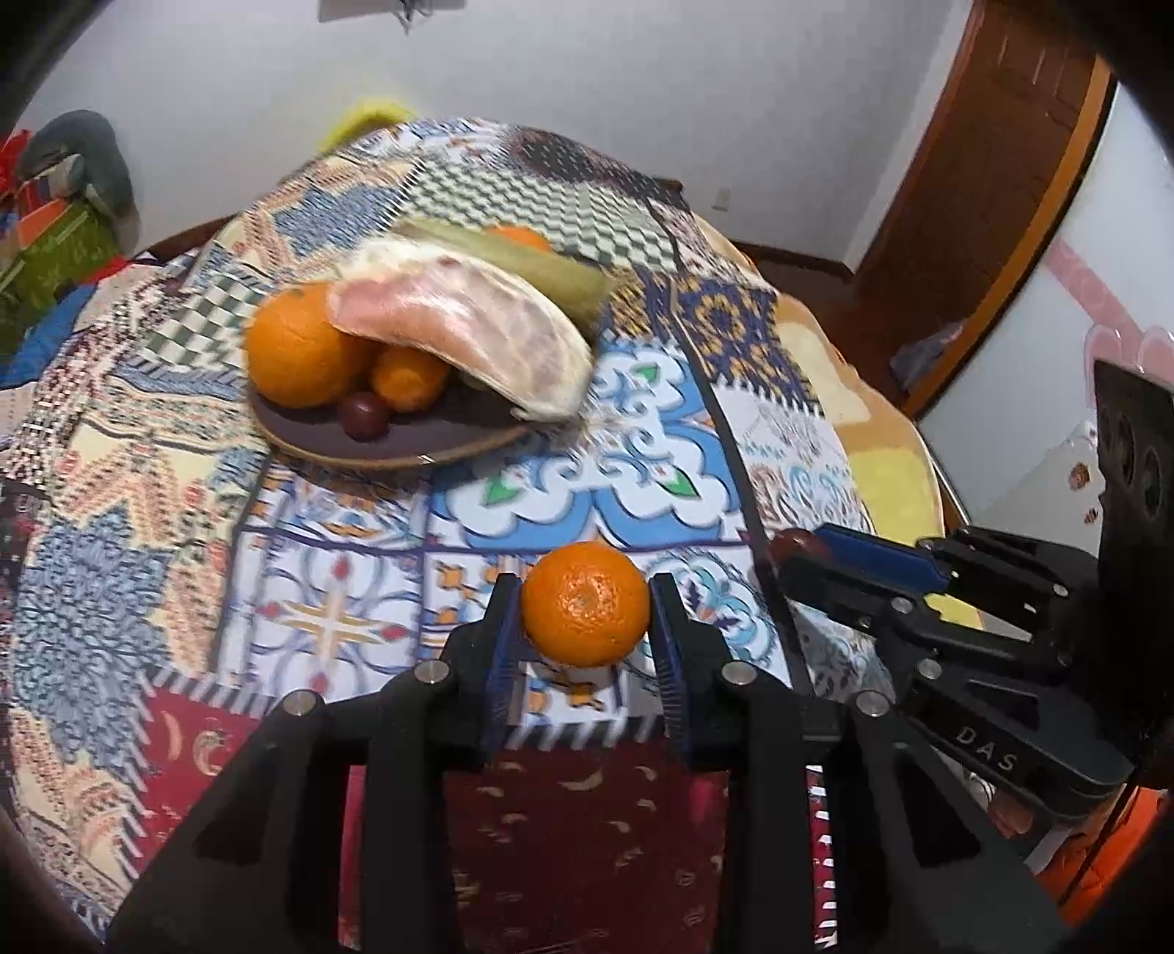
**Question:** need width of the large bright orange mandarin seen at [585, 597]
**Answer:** 3.2 centimetres

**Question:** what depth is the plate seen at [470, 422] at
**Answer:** 19.1 centimetres

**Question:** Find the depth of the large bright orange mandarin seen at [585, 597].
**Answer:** 10.4 centimetres

